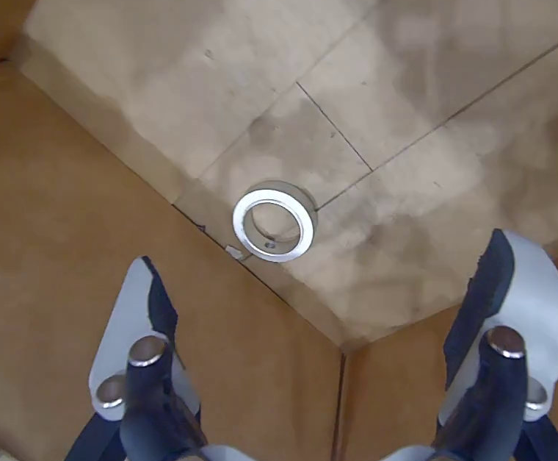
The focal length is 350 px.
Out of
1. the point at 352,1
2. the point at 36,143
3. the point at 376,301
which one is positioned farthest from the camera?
the point at 376,301

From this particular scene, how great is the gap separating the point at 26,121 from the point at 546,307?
0.243m

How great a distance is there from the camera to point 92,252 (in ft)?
0.624

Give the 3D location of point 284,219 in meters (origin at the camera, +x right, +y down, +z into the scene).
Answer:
(0.003, -0.004, 0.228)

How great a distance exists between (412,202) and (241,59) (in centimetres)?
12.1

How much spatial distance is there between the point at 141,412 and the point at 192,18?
16.8 centimetres

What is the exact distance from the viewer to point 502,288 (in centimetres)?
8.2

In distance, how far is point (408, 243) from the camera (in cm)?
21.8

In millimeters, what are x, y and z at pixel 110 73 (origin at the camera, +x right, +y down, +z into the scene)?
(-90, -81, 201)

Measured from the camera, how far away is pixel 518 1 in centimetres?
13.3

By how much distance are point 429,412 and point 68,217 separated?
0.716 feet

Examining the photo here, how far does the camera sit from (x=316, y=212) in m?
0.222

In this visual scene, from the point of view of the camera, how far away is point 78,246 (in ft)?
0.613

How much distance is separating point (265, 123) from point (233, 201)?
0.057m

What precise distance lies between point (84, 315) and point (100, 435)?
9.8 centimetres

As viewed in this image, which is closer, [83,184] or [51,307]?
[51,307]

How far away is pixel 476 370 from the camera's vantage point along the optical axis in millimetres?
74

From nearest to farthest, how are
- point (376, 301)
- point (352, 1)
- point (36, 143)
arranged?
point (352, 1)
point (36, 143)
point (376, 301)

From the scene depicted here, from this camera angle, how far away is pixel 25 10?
188mm

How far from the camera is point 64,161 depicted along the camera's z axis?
0.672 feet

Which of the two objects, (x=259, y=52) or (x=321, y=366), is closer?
(x=259, y=52)

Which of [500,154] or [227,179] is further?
[227,179]

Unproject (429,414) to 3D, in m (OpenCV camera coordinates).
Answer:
(0.084, 0.107, 0.193)
